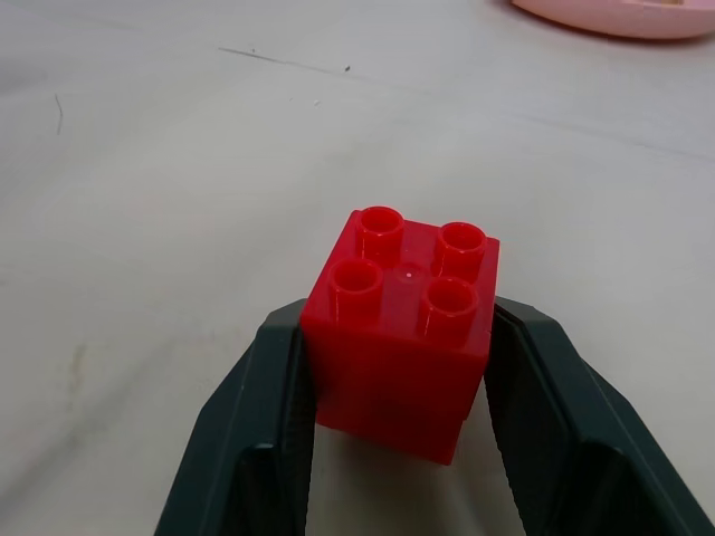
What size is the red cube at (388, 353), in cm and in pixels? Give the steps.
Actual span ~ 4.6 cm
Endpoints: (361, 436), (431, 226)
Span in the image = sqrt((431 - 361)**2 + (436 - 226)**2) = 221 px
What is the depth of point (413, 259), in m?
0.09
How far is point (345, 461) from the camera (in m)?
0.09
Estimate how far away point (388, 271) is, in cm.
8.4
